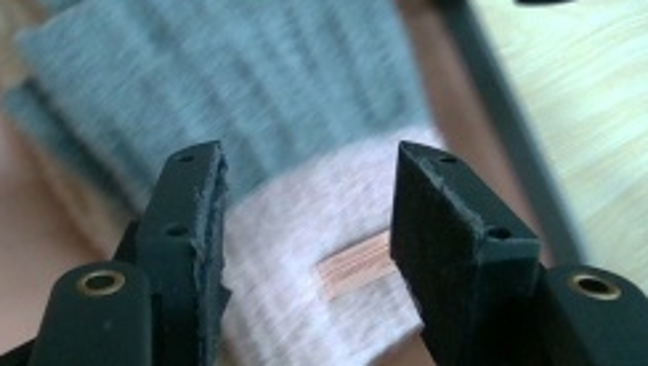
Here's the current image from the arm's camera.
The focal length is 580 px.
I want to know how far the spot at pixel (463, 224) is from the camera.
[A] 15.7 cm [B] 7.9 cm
[B] 7.9 cm
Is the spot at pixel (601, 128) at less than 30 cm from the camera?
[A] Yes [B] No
[B] No
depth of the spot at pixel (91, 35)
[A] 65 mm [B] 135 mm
[B] 135 mm
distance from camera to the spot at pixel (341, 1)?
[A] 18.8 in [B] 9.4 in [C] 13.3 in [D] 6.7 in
[D] 6.7 in
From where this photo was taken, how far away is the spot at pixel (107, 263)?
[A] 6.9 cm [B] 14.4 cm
[A] 6.9 cm
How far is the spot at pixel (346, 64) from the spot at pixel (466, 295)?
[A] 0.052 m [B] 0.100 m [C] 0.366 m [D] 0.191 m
[B] 0.100 m
